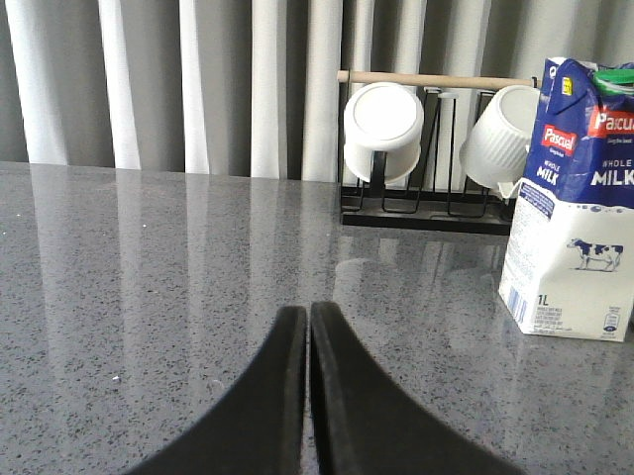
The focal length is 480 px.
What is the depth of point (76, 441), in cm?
26.0
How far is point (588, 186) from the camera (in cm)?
31.8
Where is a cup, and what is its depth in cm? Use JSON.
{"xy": [383, 113], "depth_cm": 51.9}
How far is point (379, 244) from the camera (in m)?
0.52
